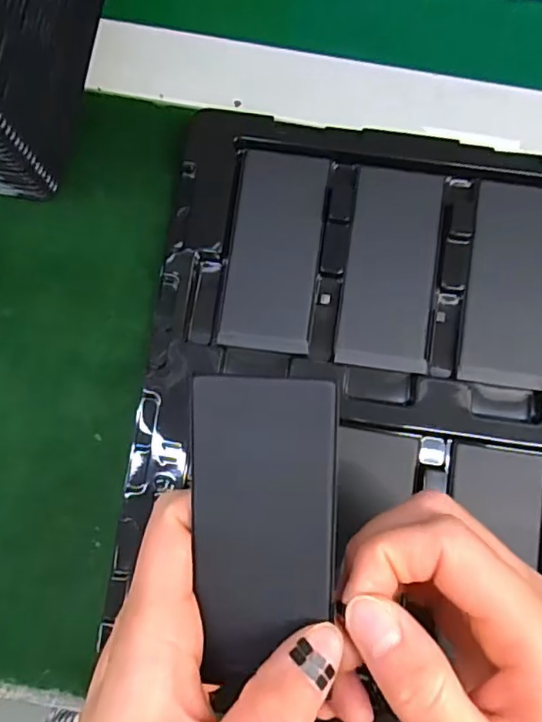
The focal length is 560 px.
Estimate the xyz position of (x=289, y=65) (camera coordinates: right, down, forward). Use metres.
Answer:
(0.010, -0.157, 0.300)

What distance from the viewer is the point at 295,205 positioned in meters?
0.278

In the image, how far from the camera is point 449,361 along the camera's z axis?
10.64 inches

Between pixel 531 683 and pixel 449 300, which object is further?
pixel 449 300

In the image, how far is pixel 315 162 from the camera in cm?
27.9

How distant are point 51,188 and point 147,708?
0.238m

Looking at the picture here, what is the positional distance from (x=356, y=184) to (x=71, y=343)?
162 millimetres

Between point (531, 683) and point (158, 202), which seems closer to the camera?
point (531, 683)

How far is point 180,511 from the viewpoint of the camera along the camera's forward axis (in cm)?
17.6

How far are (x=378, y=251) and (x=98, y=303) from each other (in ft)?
0.464

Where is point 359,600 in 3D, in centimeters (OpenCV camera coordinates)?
(2.6, 7.1, 16.7)

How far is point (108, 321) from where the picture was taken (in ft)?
0.927

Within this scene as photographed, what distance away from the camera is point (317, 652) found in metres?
0.163

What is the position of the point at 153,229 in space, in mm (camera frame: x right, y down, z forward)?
(-60, -67, 287)

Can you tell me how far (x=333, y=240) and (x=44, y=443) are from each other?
0.567 ft

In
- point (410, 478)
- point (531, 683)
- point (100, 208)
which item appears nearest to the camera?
point (531, 683)

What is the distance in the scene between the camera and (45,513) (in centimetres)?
27.2

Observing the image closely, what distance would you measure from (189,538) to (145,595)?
0.79 inches

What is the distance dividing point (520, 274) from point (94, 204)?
0.216 meters

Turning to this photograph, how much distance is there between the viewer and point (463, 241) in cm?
27.4

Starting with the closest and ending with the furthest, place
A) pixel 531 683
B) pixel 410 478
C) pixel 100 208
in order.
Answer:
pixel 531 683
pixel 410 478
pixel 100 208

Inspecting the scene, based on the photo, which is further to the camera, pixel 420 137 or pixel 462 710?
pixel 420 137

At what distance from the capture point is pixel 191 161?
28.1 cm
